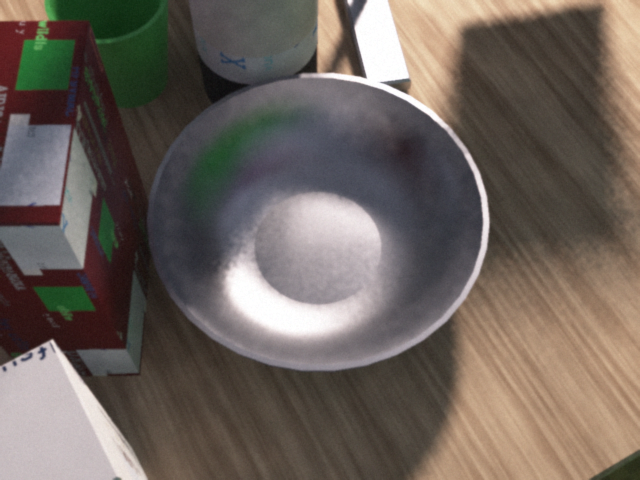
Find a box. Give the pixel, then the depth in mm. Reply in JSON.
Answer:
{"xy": [68, 204], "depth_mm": 333}

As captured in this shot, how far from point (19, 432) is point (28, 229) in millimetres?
76

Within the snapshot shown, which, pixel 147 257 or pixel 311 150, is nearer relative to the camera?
pixel 147 257

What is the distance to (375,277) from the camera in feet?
1.64

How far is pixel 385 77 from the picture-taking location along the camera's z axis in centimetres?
55.7

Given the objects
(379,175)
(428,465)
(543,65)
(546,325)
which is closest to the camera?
(428,465)

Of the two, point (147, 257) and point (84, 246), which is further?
point (147, 257)

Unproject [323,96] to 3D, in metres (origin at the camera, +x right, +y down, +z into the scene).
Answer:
(0.002, -0.087, 0.520)

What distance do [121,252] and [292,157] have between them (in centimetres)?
14.2

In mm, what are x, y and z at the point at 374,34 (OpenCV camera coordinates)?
(36, -137, 574)

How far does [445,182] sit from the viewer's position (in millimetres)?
502

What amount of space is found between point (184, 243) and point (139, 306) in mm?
44

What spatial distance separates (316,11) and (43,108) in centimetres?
20.9

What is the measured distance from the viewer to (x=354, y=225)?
51.5 cm

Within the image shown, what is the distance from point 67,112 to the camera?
34.4 centimetres

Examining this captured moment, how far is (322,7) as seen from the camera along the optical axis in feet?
1.97

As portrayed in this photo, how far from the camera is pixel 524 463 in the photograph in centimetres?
45.4

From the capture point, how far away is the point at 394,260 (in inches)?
19.82
